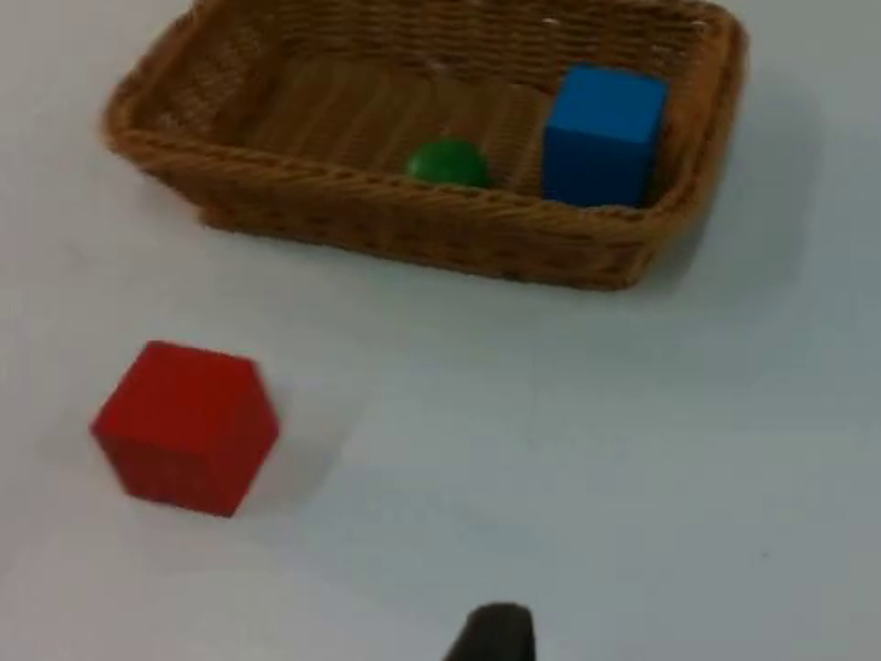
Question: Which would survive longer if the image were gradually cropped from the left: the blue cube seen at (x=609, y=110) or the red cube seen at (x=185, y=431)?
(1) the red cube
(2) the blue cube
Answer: (2) the blue cube

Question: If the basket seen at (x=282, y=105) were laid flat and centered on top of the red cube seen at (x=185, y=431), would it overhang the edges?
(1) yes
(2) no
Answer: (1) yes

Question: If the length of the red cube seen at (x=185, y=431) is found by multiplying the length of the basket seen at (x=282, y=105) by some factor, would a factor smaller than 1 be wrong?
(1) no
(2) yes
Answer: (1) no

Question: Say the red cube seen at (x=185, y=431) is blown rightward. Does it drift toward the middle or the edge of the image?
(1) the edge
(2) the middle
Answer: (2) the middle

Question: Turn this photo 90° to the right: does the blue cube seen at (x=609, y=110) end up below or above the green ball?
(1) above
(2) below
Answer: (2) below

